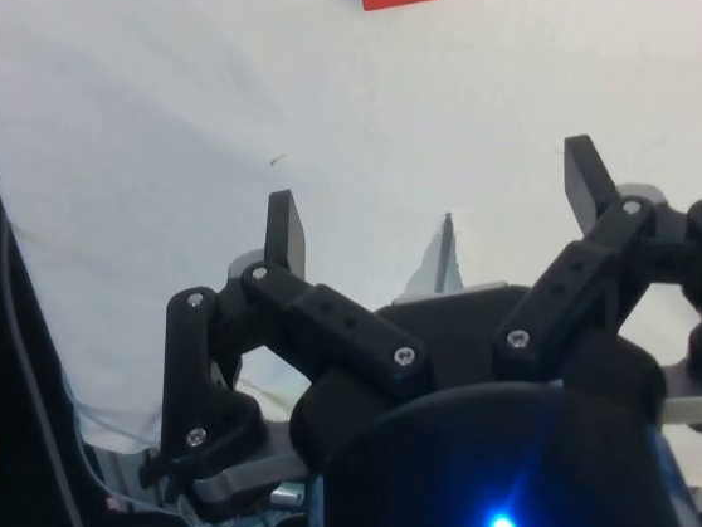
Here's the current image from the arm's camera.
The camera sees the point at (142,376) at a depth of 31.8 inches.
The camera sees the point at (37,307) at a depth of 29.7 inches.
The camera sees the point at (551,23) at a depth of 21.6 inches.
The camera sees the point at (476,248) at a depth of 27.1 inches.
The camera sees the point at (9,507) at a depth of 40.4 inches.
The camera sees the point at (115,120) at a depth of 23.5 inches.
